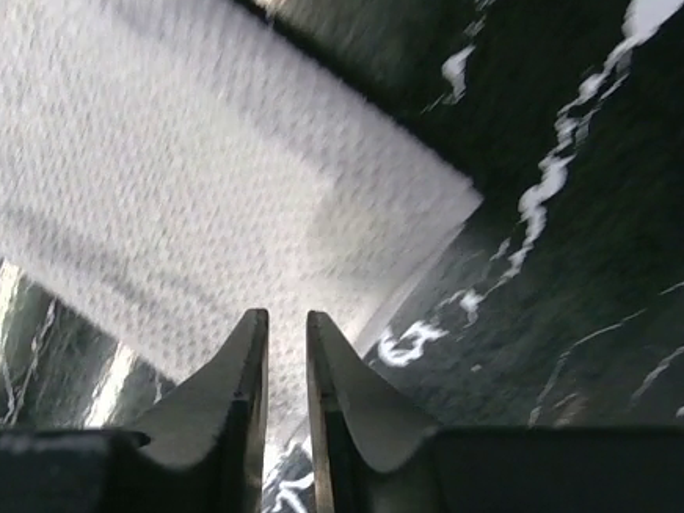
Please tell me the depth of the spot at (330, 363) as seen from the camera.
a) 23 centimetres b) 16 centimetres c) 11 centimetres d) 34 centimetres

c

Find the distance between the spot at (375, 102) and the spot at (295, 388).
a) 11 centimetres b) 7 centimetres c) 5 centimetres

a

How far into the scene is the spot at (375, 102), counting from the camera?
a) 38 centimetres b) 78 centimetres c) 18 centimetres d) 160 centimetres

c

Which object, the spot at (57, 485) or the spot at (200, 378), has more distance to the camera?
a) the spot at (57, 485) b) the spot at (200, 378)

b

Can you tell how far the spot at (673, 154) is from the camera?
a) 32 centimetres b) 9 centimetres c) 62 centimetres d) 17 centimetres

d

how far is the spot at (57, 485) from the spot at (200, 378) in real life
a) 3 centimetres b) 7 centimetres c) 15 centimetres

b

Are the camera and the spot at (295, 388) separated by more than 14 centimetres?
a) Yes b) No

a

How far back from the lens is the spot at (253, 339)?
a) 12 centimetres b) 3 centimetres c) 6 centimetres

a

